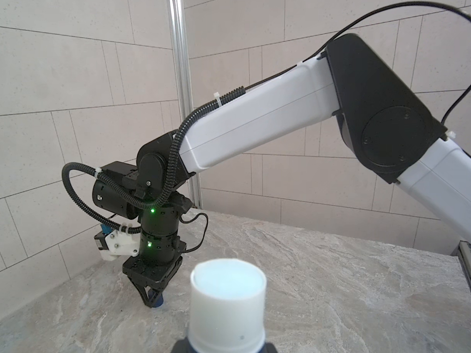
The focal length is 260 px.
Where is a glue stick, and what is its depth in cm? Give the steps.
Location: (228, 282)
Endpoints: (188, 339), (264, 341)
Size in pixels = √((264 − 188)² + (341 − 339)²) = 76 px
True size ≈ 2.3 cm
Distance from the camera = focal length × true size ÷ size in pixels = 260 × 2.3 ÷ 76 = 7.9 cm
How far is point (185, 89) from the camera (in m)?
0.805
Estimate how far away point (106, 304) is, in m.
0.489
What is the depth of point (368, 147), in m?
0.244
